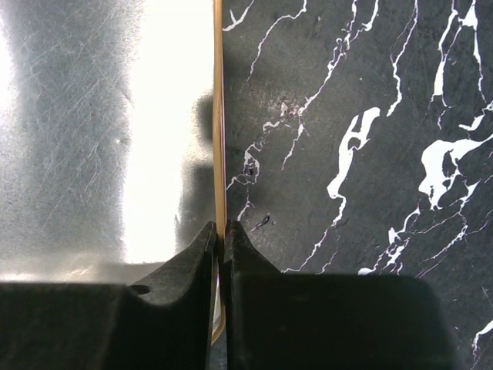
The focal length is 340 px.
Find: distance between gripper tips and the tin @ x=103, y=155. Give it in centimetres.
Answer:
7 cm
